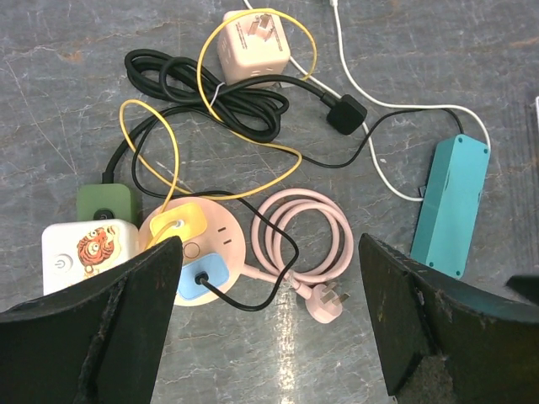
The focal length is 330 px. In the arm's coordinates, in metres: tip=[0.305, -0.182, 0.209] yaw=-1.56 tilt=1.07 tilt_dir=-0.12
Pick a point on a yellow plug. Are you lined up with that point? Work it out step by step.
Yellow plug: pixel (189, 218)
Where the gripper would land if lowered vertically: (232, 253)
Gap right in the image: about -0.039 m
Gap up in the image: about 0.026 m
Image right, in the arm's axes = (cos(yaw), sin(yaw)) = (cos(-1.56), sin(-1.56)) = (0.011, -1.000)
Image up, in the arm's axes = (-sin(yaw), cos(yaw)) = (1.000, 0.011)
Move = gap right * image right + gap up * image up = -0.039 * (0.011, -1.000) + 0.026 * (1.000, 0.011) = (0.026, 0.039) m
Target = tip + move = (0.305, -0.182) + (0.026, 0.039) = (0.331, -0.143) m
Length of the move = sqrt(0.026^2 + 0.039^2) = 0.047 m
Lined up (within 0.02 m)? 0.047 >= 0.02, so no
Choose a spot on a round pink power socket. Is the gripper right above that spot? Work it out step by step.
Round pink power socket: pixel (223, 239)
Where the gripper would land if lowered vertically: (232, 253)
Gap right in the image: about -0.008 m
Gap up in the image: about 0.013 m
Image right, in the arm's axes = (cos(yaw), sin(yaw)) = (cos(-1.56), sin(-1.56)) = (0.011, -1.000)
Image up, in the arm's axes = (-sin(yaw), cos(yaw)) = (1.000, 0.011)
Move = gap right * image right + gap up * image up = -0.008 * (0.011, -1.000) + 0.013 * (1.000, 0.011) = (0.013, 0.008) m
Target = tip + move = (0.305, -0.182) + (0.013, 0.008) = (0.318, -0.174) m
Length of the move = sqrt(0.013^2 + 0.008^2) = 0.015 m
Lined up (within 0.02 m)? 0.015 < 0.02, so yes
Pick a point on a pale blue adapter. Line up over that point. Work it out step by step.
Pale blue adapter: pixel (442, 239)
Where the gripper would land if lowered vertically: (232, 253)
Gap right in the image: about 0.226 m
Gap up in the image: about 0.014 m
Image right, in the arm's axes = (cos(yaw), sin(yaw)) = (cos(-1.56), sin(-1.56)) = (0.011, -1.000)
Image up, in the arm's axes = (-sin(yaw), cos(yaw)) = (1.000, 0.011)
Move = gap right * image right + gap up * image up = 0.226 * (0.011, -1.000) + 0.014 * (1.000, 0.011) = (0.016, -0.226) m
Target = tip + move = (0.305, -0.182) + (0.016, -0.226) = (0.321, -0.408) m
Length of the move = sqrt(0.016^2 + (-0.226)^2) = 0.227 m
Lined up to begin with (within 0.02 m)? 0.227 >= 0.02, so no
